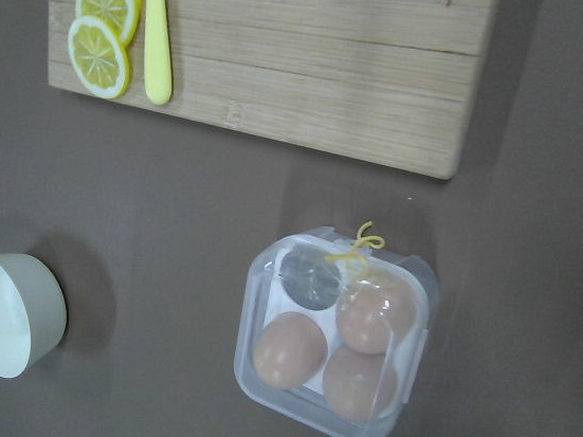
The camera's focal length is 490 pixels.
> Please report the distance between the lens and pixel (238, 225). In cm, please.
35.6 cm.
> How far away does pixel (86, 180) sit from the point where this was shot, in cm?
43.0 cm.
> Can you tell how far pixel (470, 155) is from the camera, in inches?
10.5 in.
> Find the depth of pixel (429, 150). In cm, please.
26.1 cm.
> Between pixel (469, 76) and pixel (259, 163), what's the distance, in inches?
5.9 in.
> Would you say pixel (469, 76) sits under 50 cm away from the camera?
Yep.
